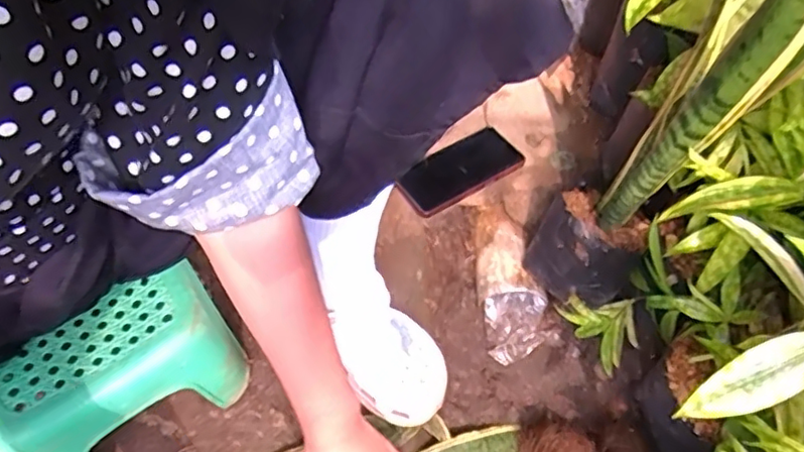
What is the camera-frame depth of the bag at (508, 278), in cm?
76.9
